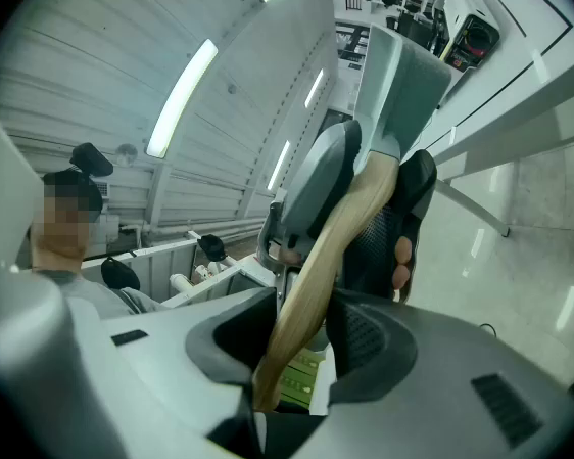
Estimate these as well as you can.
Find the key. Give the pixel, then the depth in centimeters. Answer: No key visible.
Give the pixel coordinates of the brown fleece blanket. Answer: Brown fleece blanket not visible.
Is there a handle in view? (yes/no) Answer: Yes.
